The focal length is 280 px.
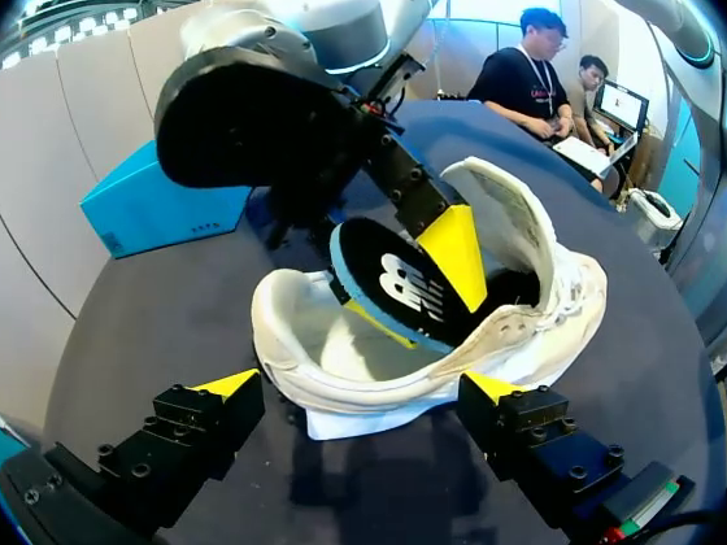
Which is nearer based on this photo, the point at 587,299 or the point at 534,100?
the point at 587,299

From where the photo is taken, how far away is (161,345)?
0.238 m

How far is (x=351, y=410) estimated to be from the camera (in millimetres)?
131

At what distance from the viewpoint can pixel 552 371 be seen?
0.501 ft

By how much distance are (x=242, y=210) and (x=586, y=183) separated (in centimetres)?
62.7

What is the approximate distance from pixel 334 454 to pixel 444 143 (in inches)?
21.97

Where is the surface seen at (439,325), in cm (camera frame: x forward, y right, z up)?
(11.9, 3.4, -2.4)

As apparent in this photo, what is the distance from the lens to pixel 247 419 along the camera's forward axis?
0.266ft

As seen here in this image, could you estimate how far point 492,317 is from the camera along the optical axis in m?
0.107

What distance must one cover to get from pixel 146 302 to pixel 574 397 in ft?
1.612

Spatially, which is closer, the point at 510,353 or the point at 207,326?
the point at 510,353

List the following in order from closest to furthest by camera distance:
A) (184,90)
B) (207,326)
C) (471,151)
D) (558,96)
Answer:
(184,90) < (207,326) < (471,151) < (558,96)

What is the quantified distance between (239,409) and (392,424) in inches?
5.09

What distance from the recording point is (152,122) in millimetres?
1542

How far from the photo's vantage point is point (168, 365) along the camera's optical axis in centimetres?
22.1

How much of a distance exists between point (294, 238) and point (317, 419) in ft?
0.760

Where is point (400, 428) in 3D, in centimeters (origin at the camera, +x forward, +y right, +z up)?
(17.6, 2.7, -11.4)

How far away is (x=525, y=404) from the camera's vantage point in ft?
0.206

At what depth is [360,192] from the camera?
1.295ft

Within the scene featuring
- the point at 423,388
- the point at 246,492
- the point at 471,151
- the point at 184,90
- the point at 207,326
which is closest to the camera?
the point at 184,90

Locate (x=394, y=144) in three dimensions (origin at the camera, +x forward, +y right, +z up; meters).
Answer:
(0.109, 0.013, 0.055)

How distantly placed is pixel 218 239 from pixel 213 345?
7.10 inches

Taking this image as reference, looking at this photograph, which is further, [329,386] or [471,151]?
[471,151]
